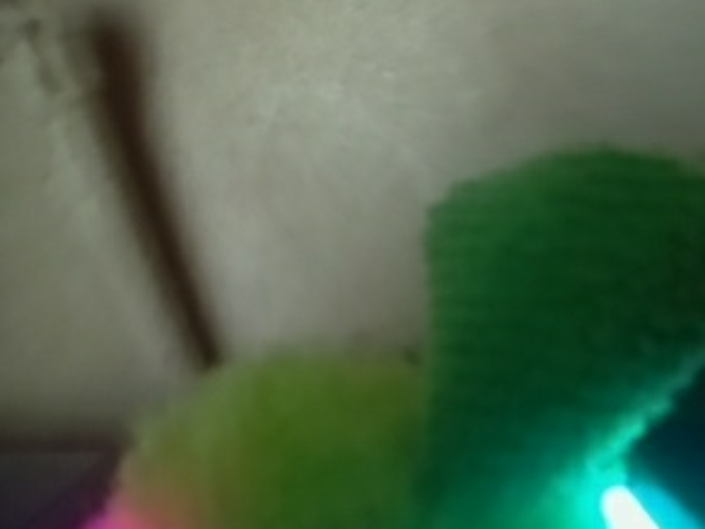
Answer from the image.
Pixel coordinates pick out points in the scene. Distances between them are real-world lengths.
<question>distance between point (281,20) and point (633,47)? Tell me briefly.</question>
<answer>Around 0.031 m.</answer>
<question>distance between point (261,269) and point (694,402)? Tell me briefly.</question>
<answer>Around 0.040 m.</answer>
<question>distance between point (641,109) and point (213,165)? Tell me briefly.</question>
<answer>Around 0.039 m.</answer>
<question>Compute the depth of point (213,165) in camera coordinates. Tell me briefly.</question>
<answer>About 0.076 m.</answer>
<question>Is point (566,95) nearer than 0.05 m to the camera or not? (yes/no)</question>
<answer>no</answer>
<question>In this photo, does point (694,402) lie less than 0.05 m from the point the shot was taken from? (yes/no)</question>
<answer>no</answer>
